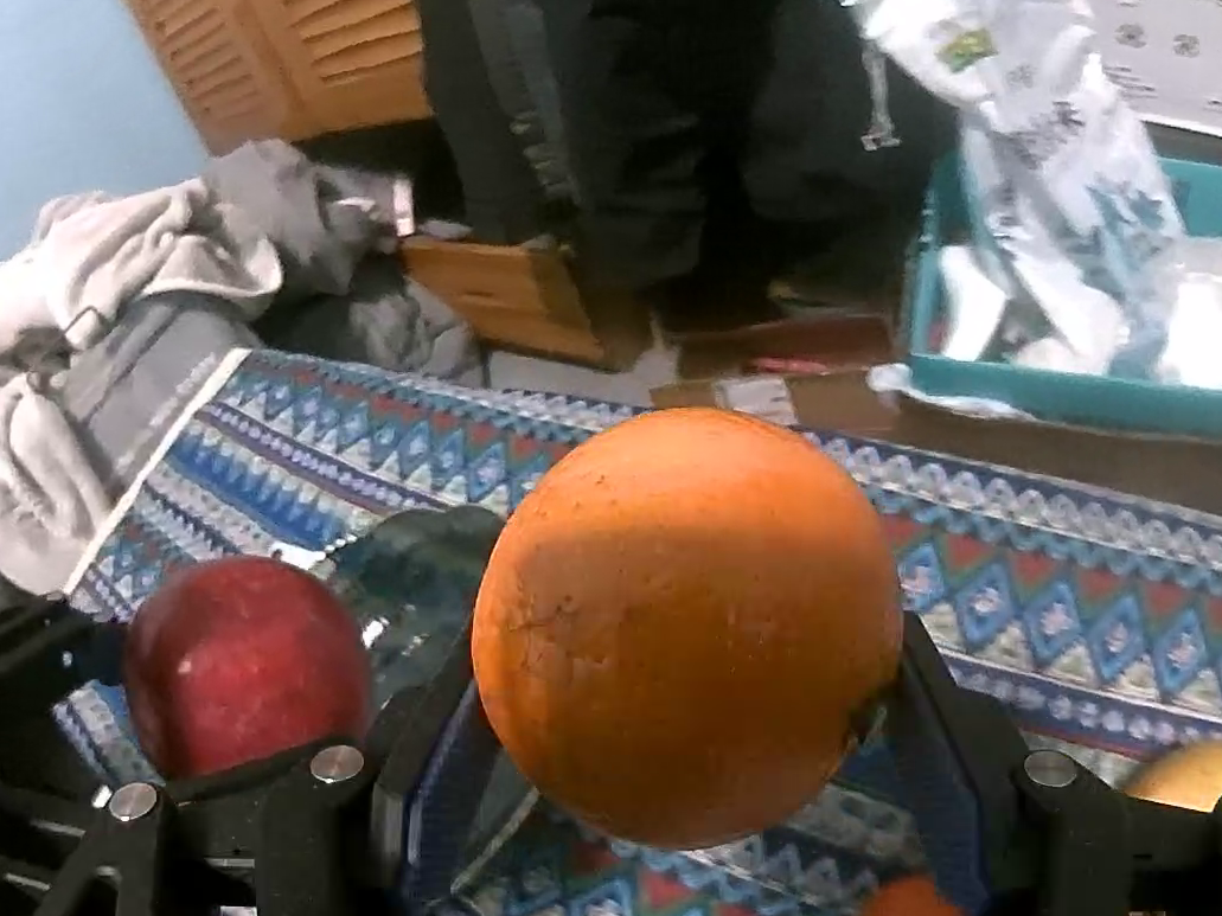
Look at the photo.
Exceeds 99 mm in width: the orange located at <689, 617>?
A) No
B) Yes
A) No
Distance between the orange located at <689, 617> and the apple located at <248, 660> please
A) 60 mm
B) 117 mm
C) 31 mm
B) 117 mm
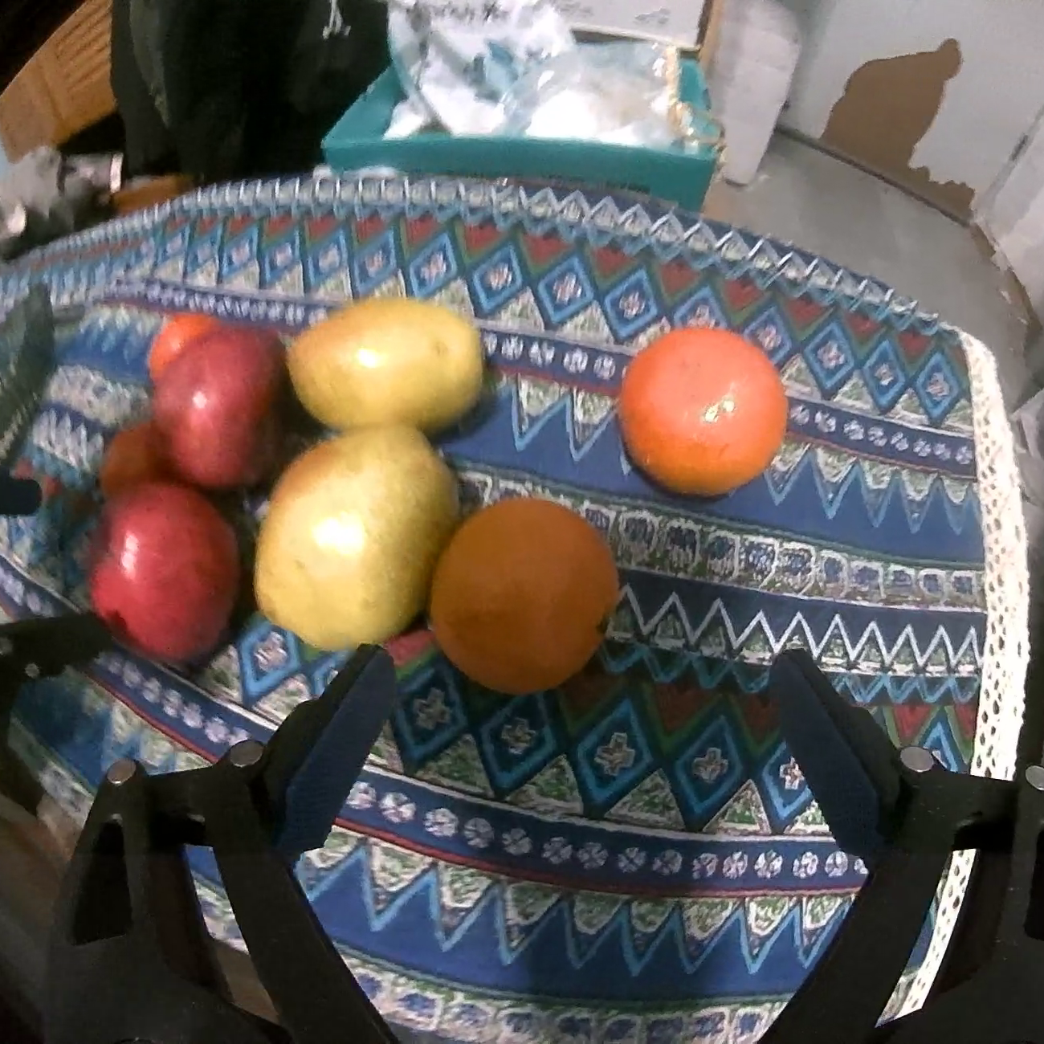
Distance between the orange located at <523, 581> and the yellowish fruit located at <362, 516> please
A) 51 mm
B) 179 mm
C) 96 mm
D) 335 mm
A) 51 mm
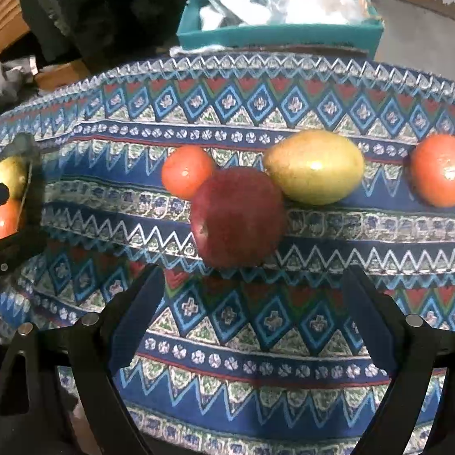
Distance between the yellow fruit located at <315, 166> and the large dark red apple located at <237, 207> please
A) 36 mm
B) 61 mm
B) 61 mm
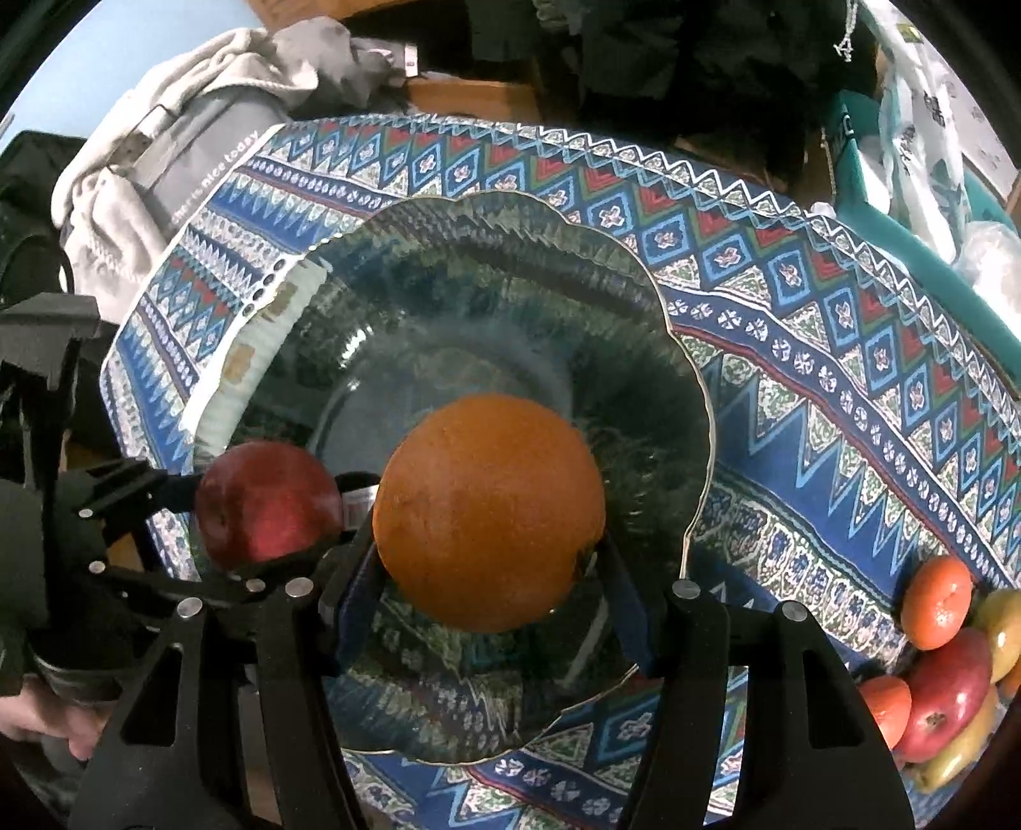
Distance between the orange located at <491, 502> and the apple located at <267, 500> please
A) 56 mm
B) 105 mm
B) 105 mm
